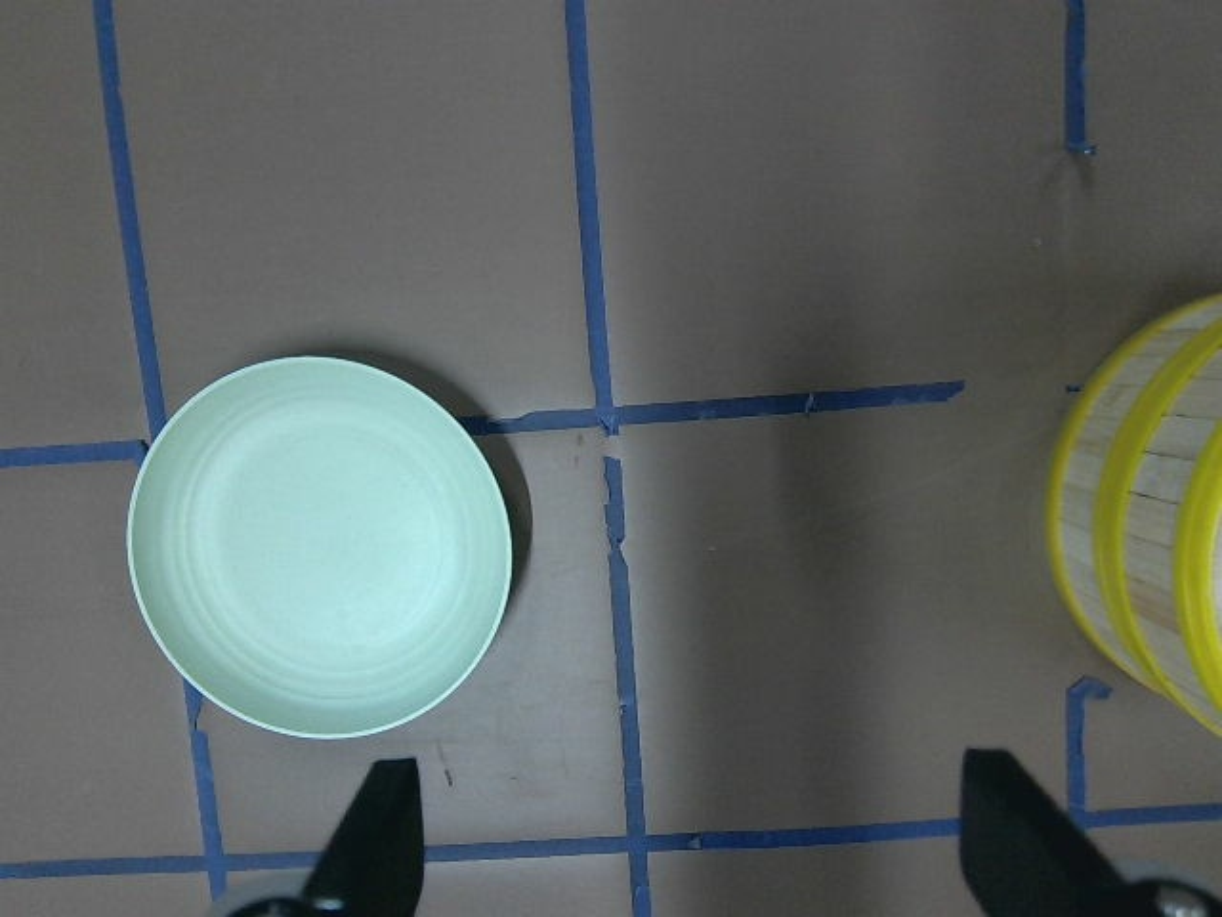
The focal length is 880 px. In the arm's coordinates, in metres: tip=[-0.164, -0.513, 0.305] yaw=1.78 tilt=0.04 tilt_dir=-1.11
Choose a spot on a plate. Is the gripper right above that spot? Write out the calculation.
Plate: at (319, 545)
Where the gripper would land: (662, 501)
Gap right in the image: about -0.184 m
Gap up in the image: about -0.024 m
Image right, in the arm's axes = (cos(yaw), sin(yaw)) = (cos(1.78), sin(1.78)) = (-0.208, 0.978)
Image up, in the arm's axes = (-sin(yaw), cos(yaw)) = (-0.978, -0.208)
Move = gap right * image right + gap up * image up = -0.184 * (-0.208, 0.978) + (-0.024) * (-0.978, -0.208) = (0.062, -0.175) m
Goal = tip + move = (-0.164, -0.513) + (0.062, -0.175) = (-0.102, -0.688) m
Distance to move = sqrt(0.062^2 + (-0.175)^2) = 0.186 m
Lined up (within 0.02 m)? 0.186 >= 0.02, so no
